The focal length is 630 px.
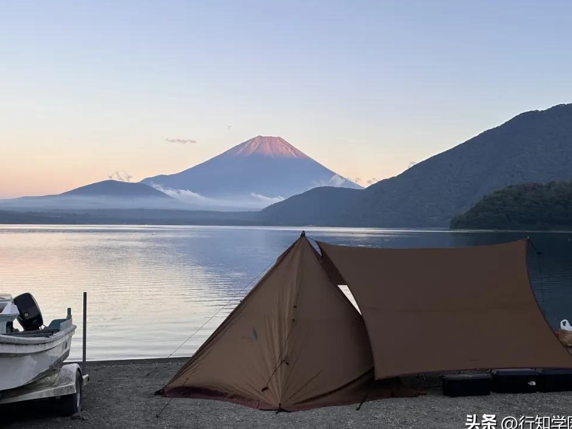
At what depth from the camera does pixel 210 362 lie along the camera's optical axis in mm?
11442

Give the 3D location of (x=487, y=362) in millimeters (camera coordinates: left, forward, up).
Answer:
(-3601, 11439, -2650)

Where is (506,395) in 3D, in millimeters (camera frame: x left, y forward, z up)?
(-3839, 11159, -3150)

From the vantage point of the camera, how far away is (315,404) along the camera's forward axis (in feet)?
34.5

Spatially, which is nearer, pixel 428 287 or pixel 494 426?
pixel 494 426

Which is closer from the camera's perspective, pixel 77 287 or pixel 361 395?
pixel 361 395

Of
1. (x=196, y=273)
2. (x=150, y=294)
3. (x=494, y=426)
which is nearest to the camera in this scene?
(x=494, y=426)

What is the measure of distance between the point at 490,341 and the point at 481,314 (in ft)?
1.65

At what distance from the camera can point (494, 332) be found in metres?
11.8

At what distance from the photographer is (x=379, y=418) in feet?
32.0

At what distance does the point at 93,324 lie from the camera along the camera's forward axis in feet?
80.2

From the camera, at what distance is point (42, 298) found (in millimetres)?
32191

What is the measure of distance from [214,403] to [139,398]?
146 centimetres

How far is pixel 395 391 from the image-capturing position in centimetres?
1111

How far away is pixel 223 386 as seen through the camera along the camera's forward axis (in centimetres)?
1104

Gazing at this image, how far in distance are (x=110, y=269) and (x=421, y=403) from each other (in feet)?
150

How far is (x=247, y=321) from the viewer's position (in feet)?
37.6

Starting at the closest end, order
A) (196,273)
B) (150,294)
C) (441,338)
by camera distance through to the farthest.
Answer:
(441,338) → (150,294) → (196,273)

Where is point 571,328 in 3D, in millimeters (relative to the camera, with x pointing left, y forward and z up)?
(-5781, 12946, -2303)

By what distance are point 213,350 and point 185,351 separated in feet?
26.0

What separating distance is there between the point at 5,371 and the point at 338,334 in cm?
548

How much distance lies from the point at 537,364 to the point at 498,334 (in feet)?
2.83

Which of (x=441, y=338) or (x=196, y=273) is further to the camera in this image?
(x=196, y=273)
